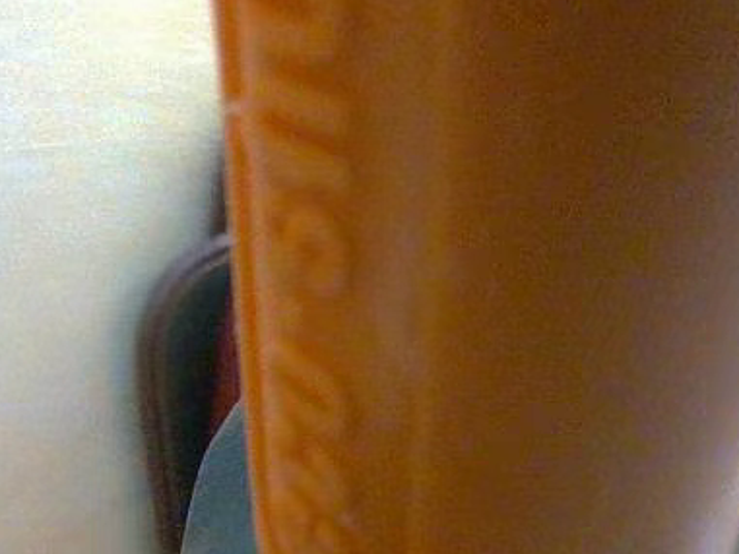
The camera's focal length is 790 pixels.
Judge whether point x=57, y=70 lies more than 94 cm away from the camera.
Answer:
no
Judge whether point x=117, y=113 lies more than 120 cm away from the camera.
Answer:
no
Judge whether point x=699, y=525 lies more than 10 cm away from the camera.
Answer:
no
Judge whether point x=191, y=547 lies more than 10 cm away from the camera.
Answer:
no
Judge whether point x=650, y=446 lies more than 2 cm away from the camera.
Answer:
yes
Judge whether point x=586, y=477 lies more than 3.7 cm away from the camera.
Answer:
yes
